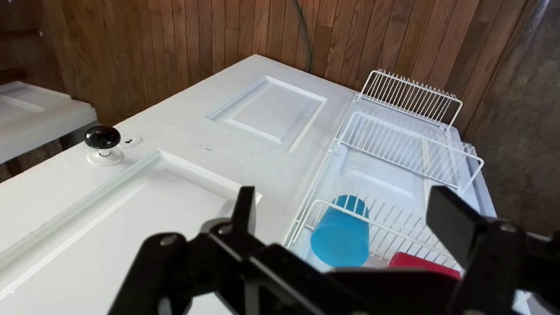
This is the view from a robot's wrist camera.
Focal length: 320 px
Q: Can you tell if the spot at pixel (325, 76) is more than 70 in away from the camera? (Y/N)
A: N.
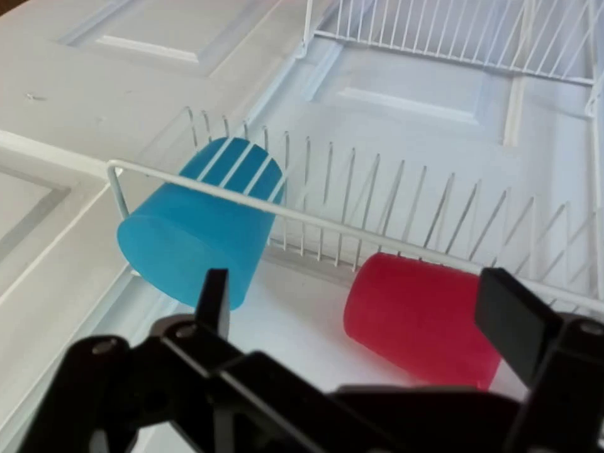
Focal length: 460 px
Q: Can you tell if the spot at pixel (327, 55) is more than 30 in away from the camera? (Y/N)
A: N.
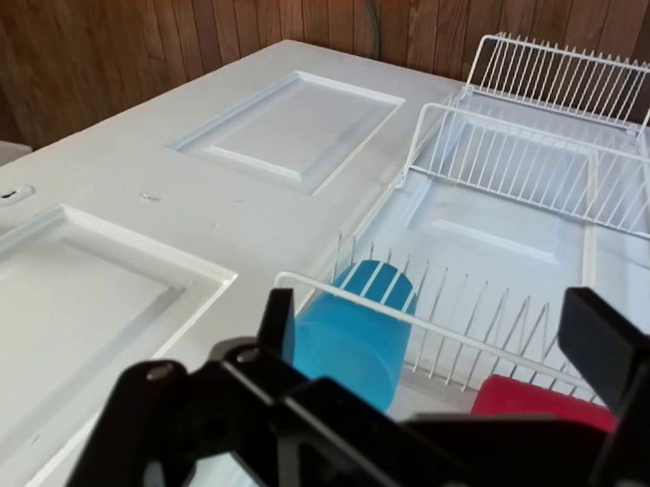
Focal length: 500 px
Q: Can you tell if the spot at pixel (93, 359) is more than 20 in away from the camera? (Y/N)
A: N.
